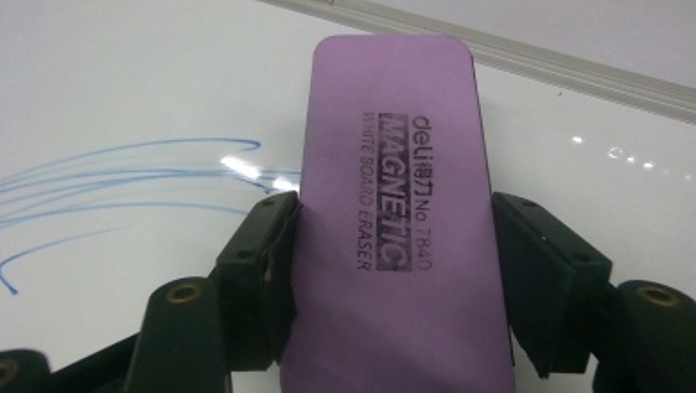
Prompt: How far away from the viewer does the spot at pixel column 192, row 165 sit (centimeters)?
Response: 15.4 centimeters

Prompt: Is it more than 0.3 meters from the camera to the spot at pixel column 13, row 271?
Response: no

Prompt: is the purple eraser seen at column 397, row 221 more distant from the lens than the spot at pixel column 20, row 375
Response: yes

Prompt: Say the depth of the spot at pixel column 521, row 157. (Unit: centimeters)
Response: 14.6 centimeters

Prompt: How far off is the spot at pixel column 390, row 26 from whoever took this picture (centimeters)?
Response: 18.2 centimeters

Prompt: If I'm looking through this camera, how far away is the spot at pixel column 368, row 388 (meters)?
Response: 0.080 meters

